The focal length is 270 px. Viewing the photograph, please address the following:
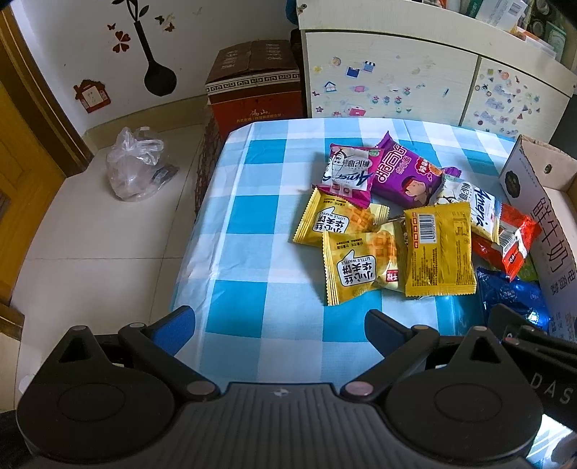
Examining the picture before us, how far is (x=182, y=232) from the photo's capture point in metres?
0.65

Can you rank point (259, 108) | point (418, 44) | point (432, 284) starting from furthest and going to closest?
1. point (259, 108)
2. point (418, 44)
3. point (432, 284)

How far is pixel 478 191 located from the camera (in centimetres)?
22.1

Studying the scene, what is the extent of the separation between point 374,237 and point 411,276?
0.05m

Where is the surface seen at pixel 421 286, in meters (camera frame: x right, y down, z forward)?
(0.122, 0.033, 0.208)

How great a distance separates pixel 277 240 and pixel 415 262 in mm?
139

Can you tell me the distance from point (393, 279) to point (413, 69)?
30.6 cm

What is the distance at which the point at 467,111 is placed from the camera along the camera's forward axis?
0.32 metres

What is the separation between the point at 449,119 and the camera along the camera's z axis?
347 millimetres

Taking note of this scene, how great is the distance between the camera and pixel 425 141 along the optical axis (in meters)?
0.33

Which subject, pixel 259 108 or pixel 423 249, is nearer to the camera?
pixel 423 249

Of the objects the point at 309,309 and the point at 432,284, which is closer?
the point at 432,284

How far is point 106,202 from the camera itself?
0.76 meters

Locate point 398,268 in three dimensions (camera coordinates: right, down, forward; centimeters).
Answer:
(10.5, 1.8, 22.4)

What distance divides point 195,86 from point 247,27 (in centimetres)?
28.3

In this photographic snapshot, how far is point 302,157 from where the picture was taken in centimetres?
33.9

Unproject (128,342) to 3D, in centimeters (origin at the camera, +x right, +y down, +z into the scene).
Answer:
(-5.4, 3.3, 8.0)

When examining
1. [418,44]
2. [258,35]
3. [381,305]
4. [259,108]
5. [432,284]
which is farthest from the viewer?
[258,35]

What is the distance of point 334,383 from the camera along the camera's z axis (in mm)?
202

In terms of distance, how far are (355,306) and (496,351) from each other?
16.9cm

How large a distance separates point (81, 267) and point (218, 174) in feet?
2.03

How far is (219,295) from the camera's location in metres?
0.26

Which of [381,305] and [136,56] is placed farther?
[136,56]
